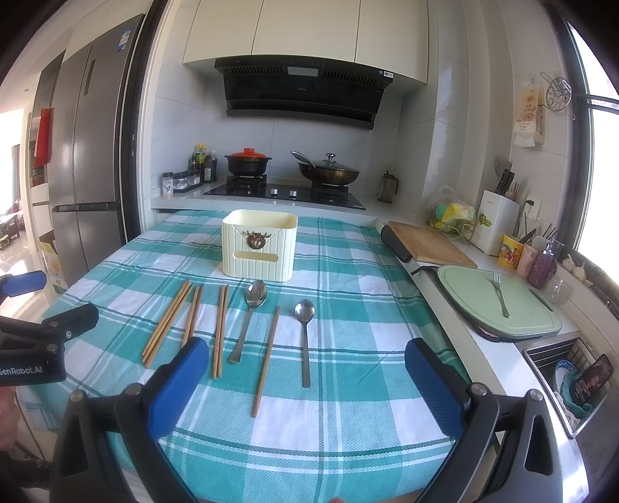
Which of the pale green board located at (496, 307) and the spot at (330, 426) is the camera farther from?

pale green board located at (496, 307)

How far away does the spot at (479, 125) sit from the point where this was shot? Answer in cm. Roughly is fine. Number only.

70

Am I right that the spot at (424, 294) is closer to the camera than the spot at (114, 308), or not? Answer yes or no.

No

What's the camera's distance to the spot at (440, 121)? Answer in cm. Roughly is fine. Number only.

81

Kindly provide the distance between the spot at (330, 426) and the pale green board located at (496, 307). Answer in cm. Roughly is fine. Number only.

41

